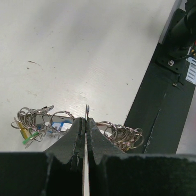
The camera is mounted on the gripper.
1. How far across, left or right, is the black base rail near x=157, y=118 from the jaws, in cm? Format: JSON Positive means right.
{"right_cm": 15.5}
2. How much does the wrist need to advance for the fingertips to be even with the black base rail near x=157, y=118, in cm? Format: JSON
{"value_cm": 13.9}
